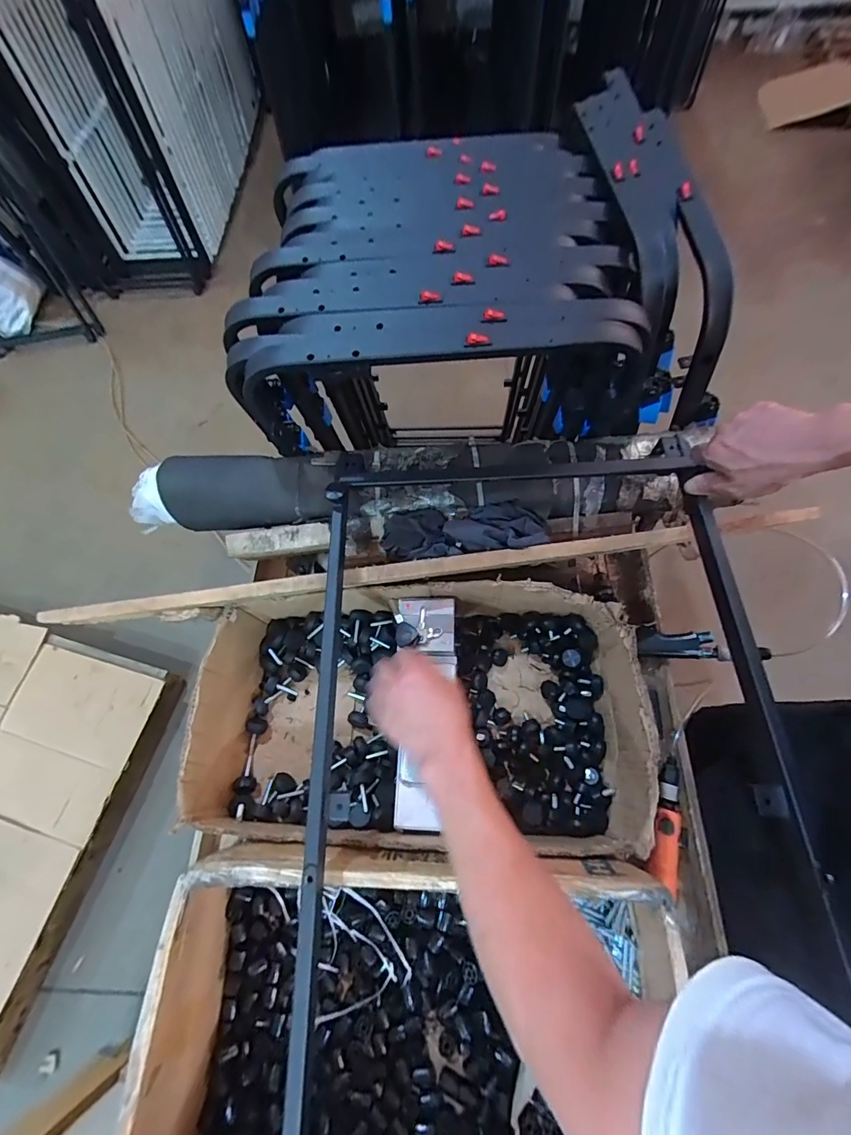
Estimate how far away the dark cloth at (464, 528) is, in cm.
62.9
